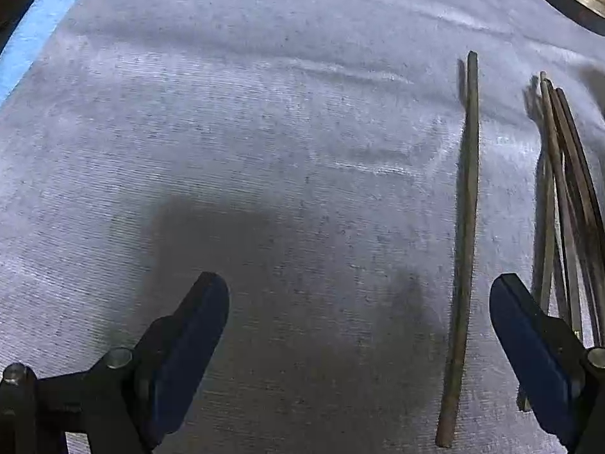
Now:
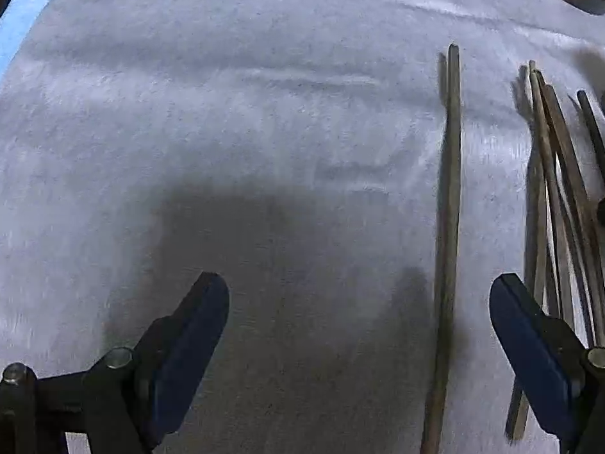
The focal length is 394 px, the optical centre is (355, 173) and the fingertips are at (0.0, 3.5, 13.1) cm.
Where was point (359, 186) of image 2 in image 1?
[388, 170]
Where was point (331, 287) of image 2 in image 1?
[347, 273]
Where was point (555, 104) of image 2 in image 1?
[564, 109]
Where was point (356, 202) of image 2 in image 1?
[384, 184]
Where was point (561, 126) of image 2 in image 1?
[569, 130]
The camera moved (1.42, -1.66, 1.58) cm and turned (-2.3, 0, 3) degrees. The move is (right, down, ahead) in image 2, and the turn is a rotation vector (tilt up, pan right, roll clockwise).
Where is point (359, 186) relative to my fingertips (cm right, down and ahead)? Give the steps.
Match in image 1: (388, 170)
Lens distortion: small
Without the rotation = (388, 170) rotated by (2.3, 0, -3) degrees = (387, 152)
Parallax in y = 152 - 186 = -34 px
Pixels from centre = 152 - 173 = -21 px
Depth = (focal length · move down - pixels from centre · move ahead) / parallax = (394 · (-1.66) - (-21) · 1.58) / (-34) = (-654.04 - (-33.18)) / (-34) = -620.86 / (-34) = 18.3 cm
Right of the camera = (x - centre x) · depth / focal length = (359 - 355) · 18.3 / 394 = 0.2 cm
Down from the camera = (y - centre y) · depth / focal length = (186 - 173) · 18.3 / 394 = 0.6 cm
From the fingertips = (right, down, depth) - fingertips = (0.2, 0.6, 18.3) - (0.0, 3.5, 13.1) = (0.2, -2.9, 5.2) cm
Between the fingers? no
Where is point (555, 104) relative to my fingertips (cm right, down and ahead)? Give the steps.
Match in image 1: (564, 109)
Lens distortion: too large to triangulate
Depth by eye ≈ 24.1 cm
Right of the camera ≈ 13.7 cm
Down from the camera ≈ -4.7 cm
From the fingertips = (right, down, depth) - fingertips = (13.7, -4.7, 24.1) - (0.0, 3.5, 13.1) = (13.7, -8.2, 11.0) cm
Between the fingers? no
